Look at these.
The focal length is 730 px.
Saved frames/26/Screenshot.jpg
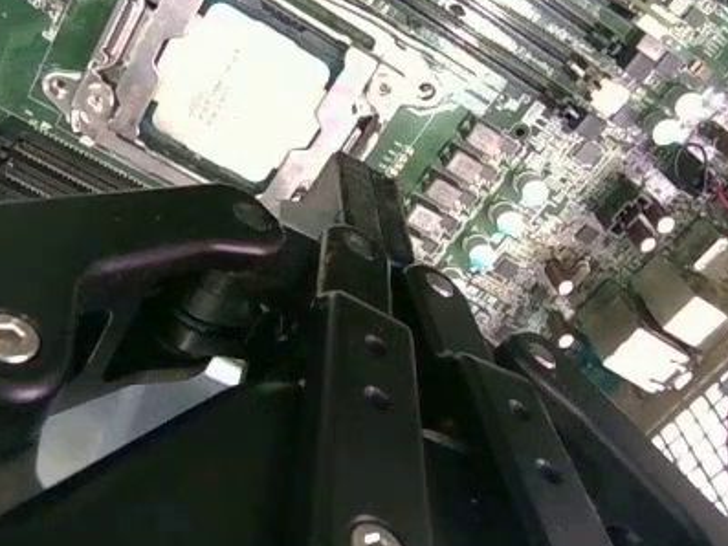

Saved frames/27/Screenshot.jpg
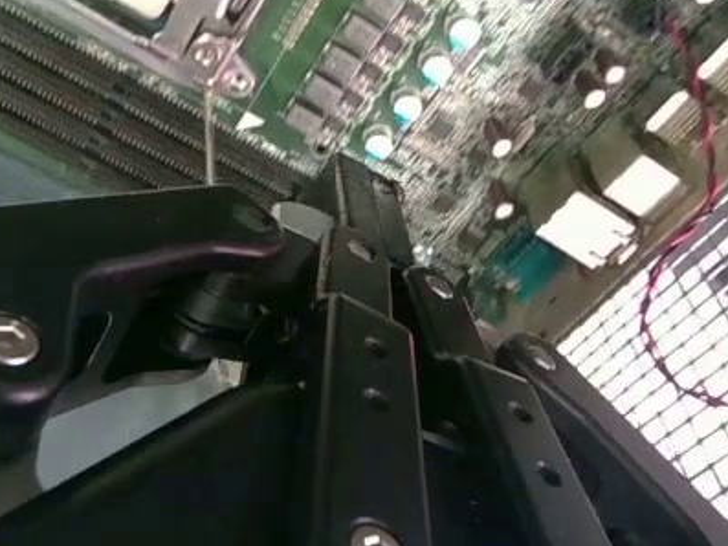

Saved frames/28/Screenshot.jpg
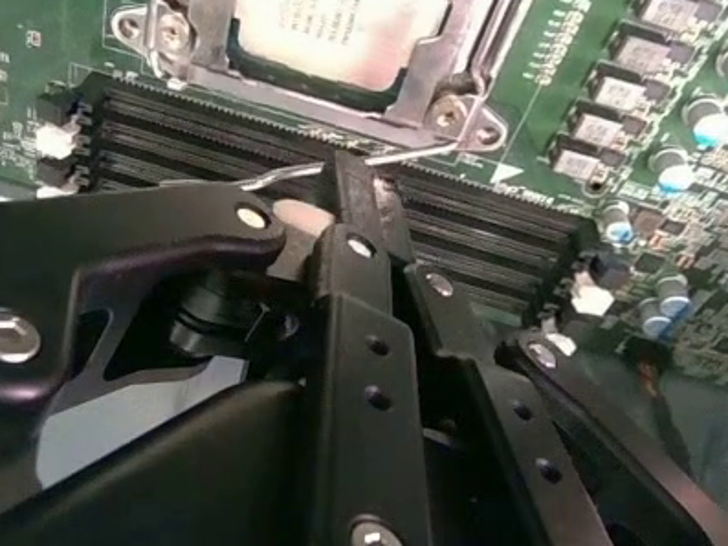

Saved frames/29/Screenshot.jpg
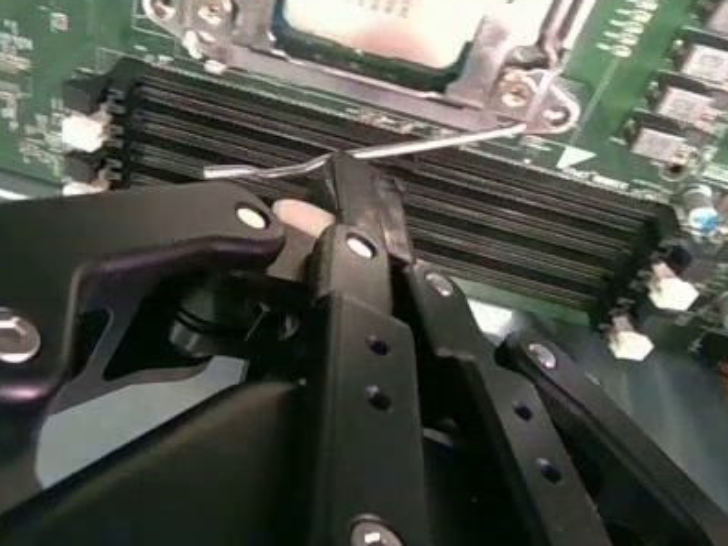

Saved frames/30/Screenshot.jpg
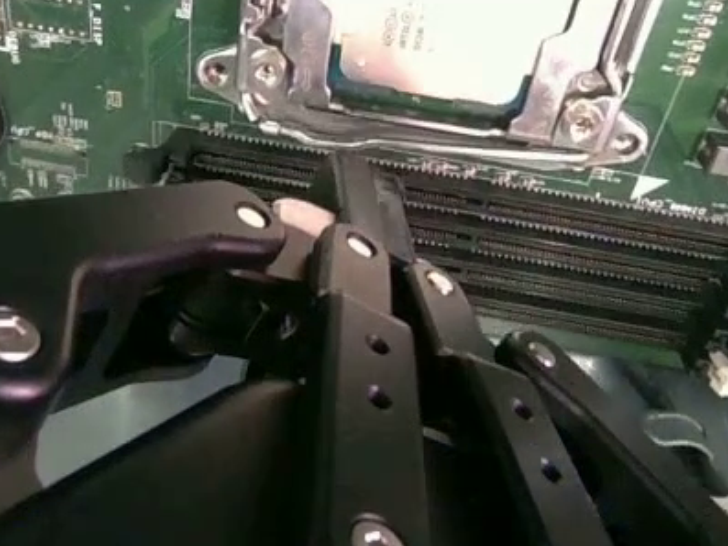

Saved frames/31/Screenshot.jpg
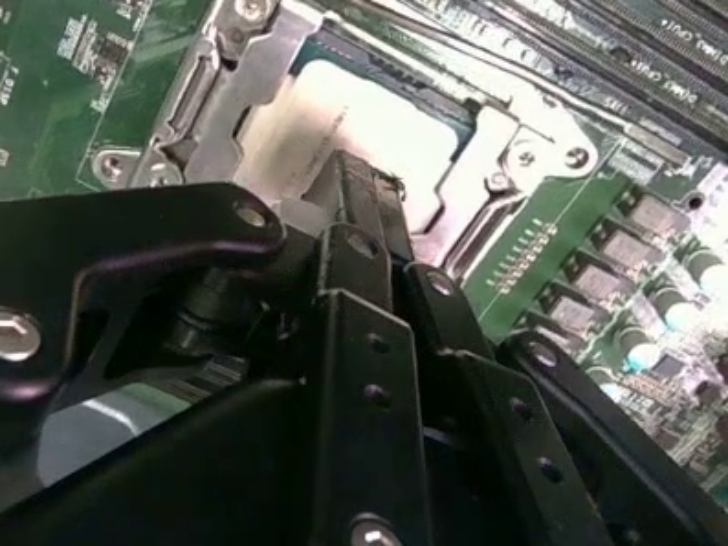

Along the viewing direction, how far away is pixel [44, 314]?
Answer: 7.2 cm
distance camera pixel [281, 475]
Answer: 7.5 cm
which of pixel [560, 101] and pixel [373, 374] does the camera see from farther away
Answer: pixel [560, 101]
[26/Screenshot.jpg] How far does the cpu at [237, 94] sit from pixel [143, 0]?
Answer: 3.6 cm
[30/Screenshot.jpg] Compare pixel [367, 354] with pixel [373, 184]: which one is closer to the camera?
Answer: pixel [367, 354]
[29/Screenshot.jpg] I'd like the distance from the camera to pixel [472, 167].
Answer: 18.4 cm
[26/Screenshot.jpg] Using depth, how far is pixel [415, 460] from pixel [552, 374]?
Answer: 4.5 cm
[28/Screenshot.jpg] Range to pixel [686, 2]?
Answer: 15.4 cm
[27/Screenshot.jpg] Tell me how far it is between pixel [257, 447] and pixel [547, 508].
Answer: 3.2 cm
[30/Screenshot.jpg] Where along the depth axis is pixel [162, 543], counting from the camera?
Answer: 6.2 cm
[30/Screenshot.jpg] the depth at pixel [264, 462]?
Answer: 7.6 cm
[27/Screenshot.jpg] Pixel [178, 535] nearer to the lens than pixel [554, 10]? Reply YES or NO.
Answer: YES
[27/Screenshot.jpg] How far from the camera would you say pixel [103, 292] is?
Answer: 8.5 cm
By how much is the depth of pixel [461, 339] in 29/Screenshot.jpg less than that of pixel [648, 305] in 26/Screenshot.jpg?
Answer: 12.9 cm
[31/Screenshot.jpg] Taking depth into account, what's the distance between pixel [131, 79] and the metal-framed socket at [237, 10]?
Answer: 3.2 cm
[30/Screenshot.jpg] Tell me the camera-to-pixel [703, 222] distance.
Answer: 17.9 cm
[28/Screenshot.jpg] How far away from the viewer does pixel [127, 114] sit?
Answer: 19.2 cm
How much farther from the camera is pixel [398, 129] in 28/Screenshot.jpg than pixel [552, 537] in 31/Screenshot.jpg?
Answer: 11.2 cm
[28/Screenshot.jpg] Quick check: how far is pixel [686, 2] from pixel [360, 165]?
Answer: 7.6 cm
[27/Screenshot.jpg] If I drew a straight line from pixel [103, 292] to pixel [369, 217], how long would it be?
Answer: 6.5 cm
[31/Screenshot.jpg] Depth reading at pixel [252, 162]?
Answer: 16.5 cm
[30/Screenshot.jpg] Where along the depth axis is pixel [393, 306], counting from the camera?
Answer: 12.4 cm
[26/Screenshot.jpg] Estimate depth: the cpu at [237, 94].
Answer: 20.6 cm
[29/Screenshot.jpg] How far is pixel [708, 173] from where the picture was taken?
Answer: 18.0 cm
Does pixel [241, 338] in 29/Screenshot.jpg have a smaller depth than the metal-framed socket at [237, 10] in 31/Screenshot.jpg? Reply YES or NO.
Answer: YES
